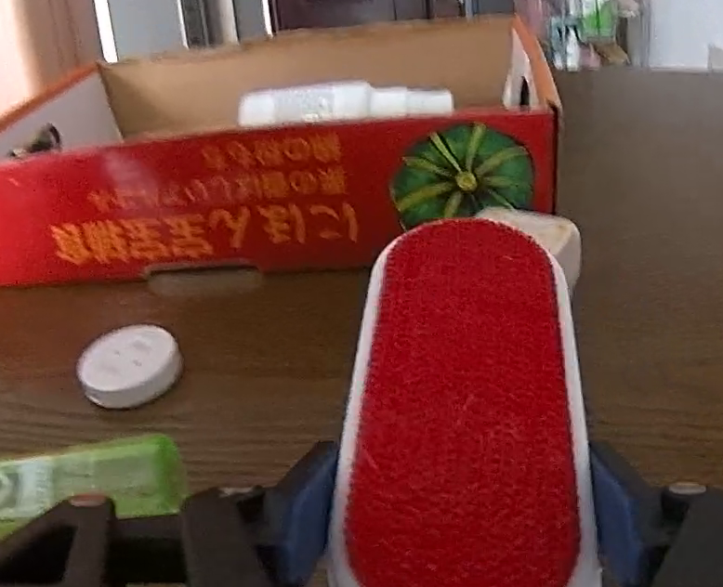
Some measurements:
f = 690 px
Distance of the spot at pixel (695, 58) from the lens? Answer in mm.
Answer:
The spot at pixel (695, 58) sits about 1441 mm away.
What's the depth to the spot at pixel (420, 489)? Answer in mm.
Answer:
It's 120 mm away.
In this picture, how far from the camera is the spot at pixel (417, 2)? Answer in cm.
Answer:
Looks like 448.8 cm.
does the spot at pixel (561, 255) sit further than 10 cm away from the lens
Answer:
yes
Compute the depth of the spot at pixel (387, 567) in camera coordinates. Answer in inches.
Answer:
It's 4.3 in away.
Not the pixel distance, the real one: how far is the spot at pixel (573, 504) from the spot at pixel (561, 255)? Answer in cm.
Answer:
It comes to 14.0 cm.
